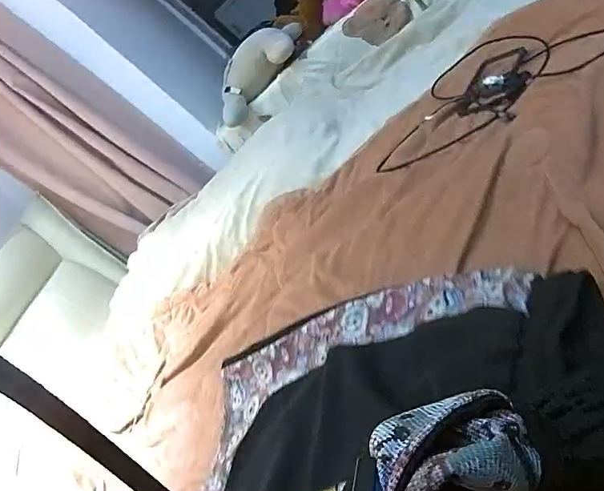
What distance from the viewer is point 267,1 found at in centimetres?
221.2

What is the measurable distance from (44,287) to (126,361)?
30.45 inches

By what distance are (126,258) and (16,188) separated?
55.7cm

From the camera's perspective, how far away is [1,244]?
5.262 ft

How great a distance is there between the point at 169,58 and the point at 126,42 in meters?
0.21

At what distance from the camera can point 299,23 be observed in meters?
1.70

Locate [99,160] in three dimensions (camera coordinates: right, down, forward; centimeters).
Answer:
(-73.2, -32.8, 169.3)

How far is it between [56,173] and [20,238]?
270 mm

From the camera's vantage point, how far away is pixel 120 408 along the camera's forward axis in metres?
0.99

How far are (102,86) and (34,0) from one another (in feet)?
1.52

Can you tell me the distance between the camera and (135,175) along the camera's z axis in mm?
1723

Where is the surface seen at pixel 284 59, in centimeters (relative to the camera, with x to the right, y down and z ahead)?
(-7.5, -61.5, 157.7)

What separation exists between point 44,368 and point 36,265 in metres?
0.41

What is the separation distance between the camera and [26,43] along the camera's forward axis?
1489 mm

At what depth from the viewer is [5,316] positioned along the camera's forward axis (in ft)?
4.91

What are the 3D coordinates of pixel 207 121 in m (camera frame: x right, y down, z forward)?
(-0.346, -0.452, 1.754)

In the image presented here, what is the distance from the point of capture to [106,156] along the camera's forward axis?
1.68 m

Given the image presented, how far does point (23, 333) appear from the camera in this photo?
149.9cm
